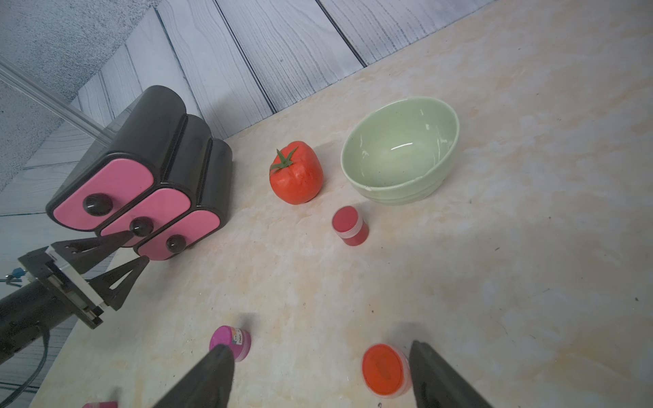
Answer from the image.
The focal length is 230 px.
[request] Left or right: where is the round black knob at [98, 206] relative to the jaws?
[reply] left
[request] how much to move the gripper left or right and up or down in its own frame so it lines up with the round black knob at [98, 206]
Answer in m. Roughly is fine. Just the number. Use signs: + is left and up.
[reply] [0.30, -0.04]
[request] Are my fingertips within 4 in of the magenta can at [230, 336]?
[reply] No.
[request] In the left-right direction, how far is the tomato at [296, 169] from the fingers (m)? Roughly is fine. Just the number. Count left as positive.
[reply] 0.04
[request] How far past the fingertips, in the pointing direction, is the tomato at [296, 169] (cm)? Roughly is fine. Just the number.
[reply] 22
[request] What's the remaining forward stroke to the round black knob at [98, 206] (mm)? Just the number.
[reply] 211
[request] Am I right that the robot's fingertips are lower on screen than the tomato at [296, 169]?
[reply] Yes.
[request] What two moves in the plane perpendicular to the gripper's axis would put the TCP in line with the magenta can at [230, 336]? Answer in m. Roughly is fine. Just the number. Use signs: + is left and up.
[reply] [0.10, -0.13]
